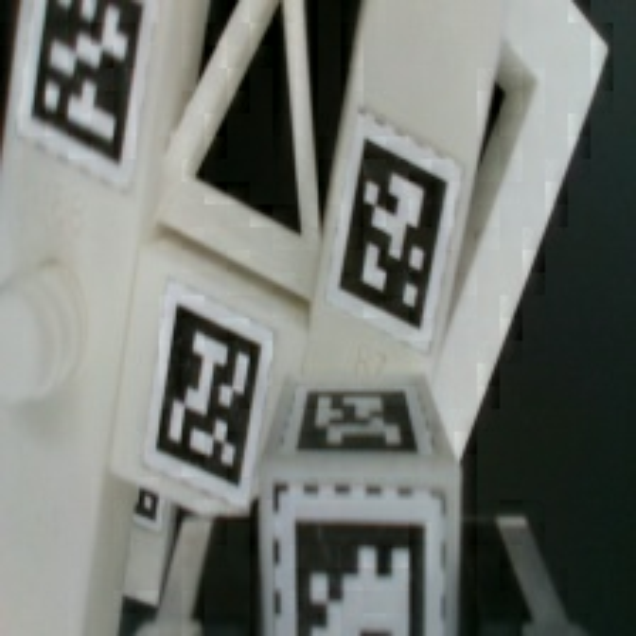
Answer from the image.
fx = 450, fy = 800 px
Operator: Tell me whether the point at <325, 174> is closer to the camera than the point at <404, 52>.
Robot: No.
Operator: depth from camera for the point at <296, 418>
Robot: About 7.2 centimeters.
Operator: Measured from the camera, is the point at <484, 234> farther than the point at <66, 325>?
Robot: Yes.
Operator: depth from camera for the point at <52, 185>
Robot: About 9.8 centimeters.
Operator: How far is the point at <404, 52> located from the point at <66, 325>?
Robot: About 7.9 centimeters.
Operator: Are the camera and the point at <325, 302> less than 6 centimeters apart?
Robot: No.
Operator: Calculate the distance from the point at <325, 174> to the point at <484, 234>.
Robot: About 6.6 centimeters.
